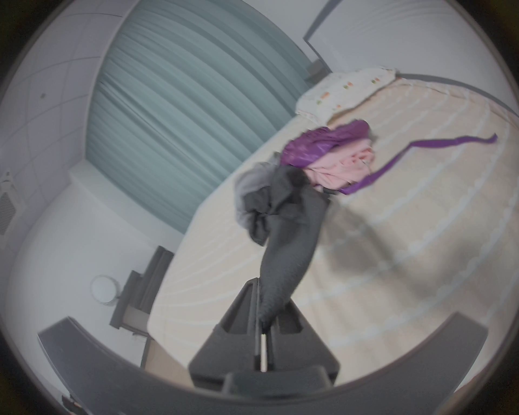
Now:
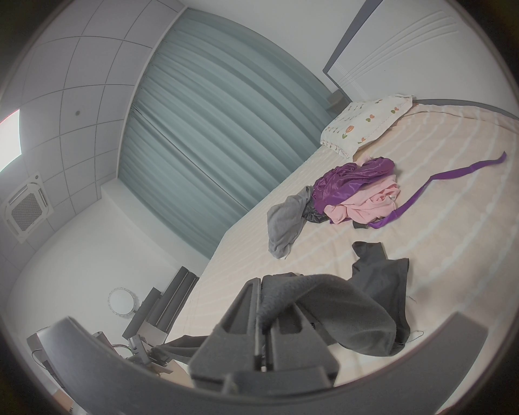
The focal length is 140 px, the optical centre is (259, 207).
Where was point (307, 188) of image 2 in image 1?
[276, 154]
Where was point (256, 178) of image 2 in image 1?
[230, 149]
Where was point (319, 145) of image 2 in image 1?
[295, 115]
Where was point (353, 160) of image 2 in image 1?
[326, 125]
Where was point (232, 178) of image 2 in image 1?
[203, 150]
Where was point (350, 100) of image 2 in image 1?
[330, 71]
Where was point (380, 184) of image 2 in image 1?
[353, 147]
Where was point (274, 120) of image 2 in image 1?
[249, 88]
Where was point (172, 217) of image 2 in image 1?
[144, 196]
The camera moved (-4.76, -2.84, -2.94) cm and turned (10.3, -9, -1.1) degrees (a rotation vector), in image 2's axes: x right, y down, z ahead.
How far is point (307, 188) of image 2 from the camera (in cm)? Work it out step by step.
Match in image 1: (276, 154)
Lens distortion: small
Corrected for the turn = (276, 154) rotated by (-10.3, 9, 1.1) degrees = (298, 181)
Parallax in x = 298 - 307 = -9 px, too small to triangulate
Estimated depth ≈ 54.2 cm
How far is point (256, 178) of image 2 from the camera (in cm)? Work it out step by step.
Match in image 1: (230, 149)
Lens distortion: small
Corrected for the turn = (230, 149) rotated by (-10.3, 9, 1.1) degrees = (254, 177)
Parallax in x = 254 - 256 = -2 px, too small to triangulate
Estimated depth ≈ 170.2 cm
